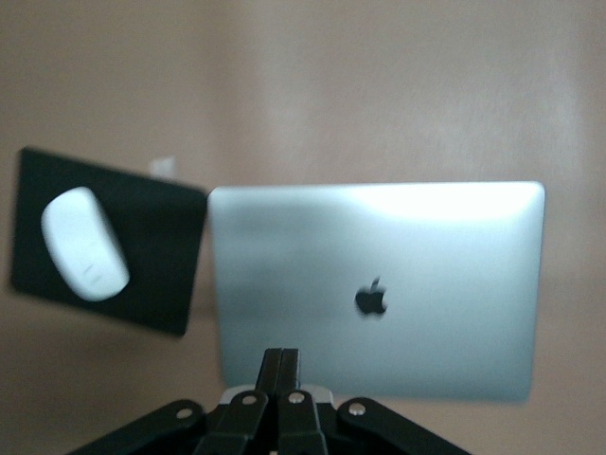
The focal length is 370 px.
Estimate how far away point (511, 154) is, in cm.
32.3
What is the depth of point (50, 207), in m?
0.362
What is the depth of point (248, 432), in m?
0.097
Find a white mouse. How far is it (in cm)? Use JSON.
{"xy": [80, 241], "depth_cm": 35.9}
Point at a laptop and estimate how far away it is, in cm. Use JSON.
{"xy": [401, 286], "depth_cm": 34.8}
